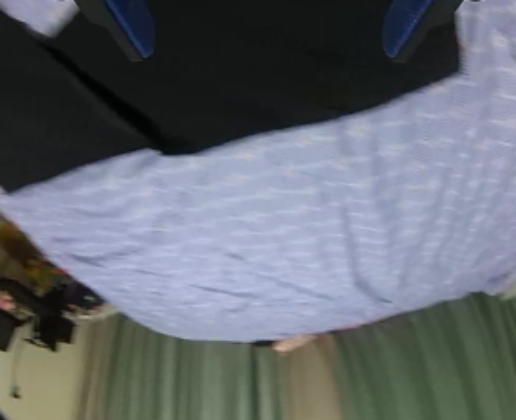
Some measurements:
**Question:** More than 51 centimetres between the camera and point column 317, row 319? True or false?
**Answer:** True.

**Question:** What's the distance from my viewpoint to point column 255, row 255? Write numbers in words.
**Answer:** Seventy-one centimetres.

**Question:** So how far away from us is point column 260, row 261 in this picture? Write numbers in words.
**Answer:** Seventy-four centimetres.

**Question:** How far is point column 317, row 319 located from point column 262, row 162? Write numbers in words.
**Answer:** Seventy-nine centimetres.

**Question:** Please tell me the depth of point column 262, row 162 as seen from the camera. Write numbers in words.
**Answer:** Forty-nine centimetres.

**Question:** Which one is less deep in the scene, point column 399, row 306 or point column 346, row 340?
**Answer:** Point column 399, row 306.

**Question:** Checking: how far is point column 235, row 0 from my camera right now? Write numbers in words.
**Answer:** Twenty-nine centimetres.

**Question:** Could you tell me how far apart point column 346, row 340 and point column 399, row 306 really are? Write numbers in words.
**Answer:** One hundred one centimetres.

